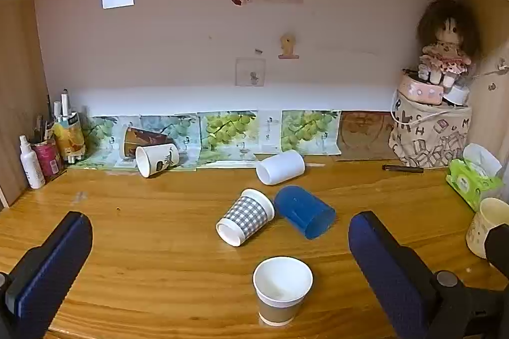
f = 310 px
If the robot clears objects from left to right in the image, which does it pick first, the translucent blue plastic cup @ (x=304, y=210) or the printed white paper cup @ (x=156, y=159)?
the printed white paper cup
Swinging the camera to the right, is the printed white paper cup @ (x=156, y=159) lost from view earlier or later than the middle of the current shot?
earlier
